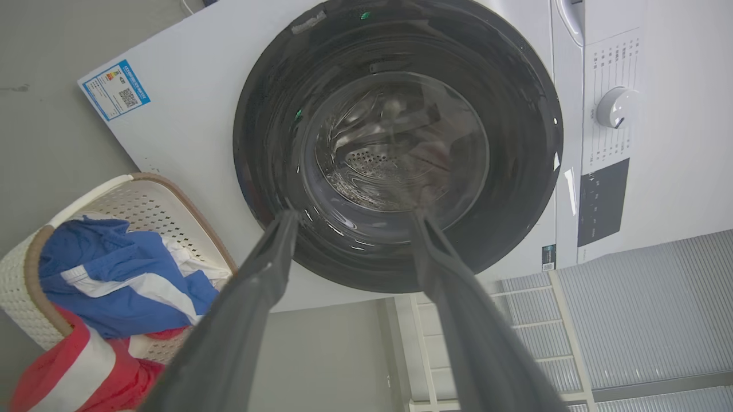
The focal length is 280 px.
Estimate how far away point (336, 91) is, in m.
0.413
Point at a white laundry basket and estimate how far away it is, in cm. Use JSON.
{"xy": [138, 196], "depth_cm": 44.0}
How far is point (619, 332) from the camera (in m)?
1.592
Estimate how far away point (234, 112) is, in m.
0.440
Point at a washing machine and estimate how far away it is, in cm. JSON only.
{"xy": [334, 109], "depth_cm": 44.1}
